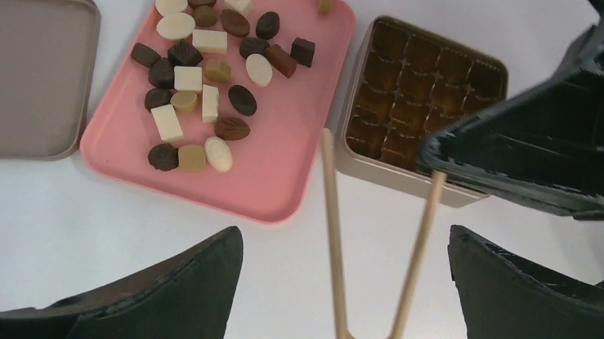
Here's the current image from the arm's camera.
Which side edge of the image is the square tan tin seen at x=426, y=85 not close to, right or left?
Left.

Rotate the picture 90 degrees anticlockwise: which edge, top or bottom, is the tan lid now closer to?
Bottom.

